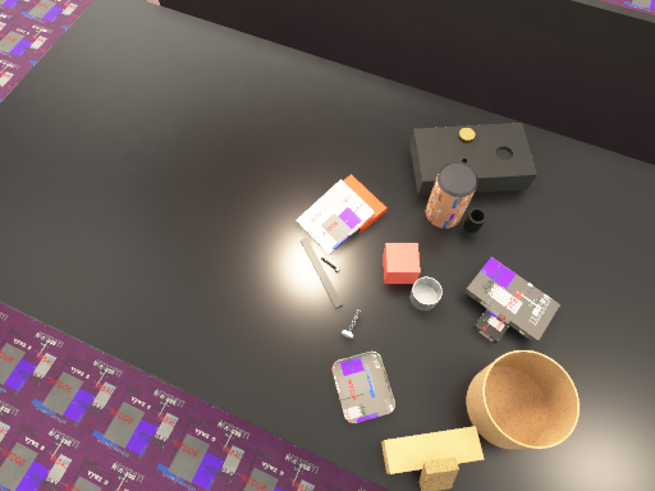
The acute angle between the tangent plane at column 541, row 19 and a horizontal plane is 90 degrees.
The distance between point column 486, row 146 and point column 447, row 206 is 17.6 centimeters.
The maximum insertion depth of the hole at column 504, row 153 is 1.0 centimeters.
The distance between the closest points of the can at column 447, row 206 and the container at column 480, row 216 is 0.7 centimeters.
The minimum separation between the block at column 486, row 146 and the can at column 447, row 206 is 0.8 centimeters.
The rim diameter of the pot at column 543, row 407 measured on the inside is 12.6 centimeters.
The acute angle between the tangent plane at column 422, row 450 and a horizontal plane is 0 degrees.
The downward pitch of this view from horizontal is 65 degrees.
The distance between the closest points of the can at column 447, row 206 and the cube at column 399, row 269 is 7.2 centimeters.
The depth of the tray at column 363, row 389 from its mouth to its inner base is 0.8 centimeters.
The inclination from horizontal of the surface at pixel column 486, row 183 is 88 degrees.
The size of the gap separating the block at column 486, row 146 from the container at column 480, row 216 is 5.4 centimeters.
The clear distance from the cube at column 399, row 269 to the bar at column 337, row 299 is 8.3 centimeters.
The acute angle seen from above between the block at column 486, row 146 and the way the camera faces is 88 degrees.
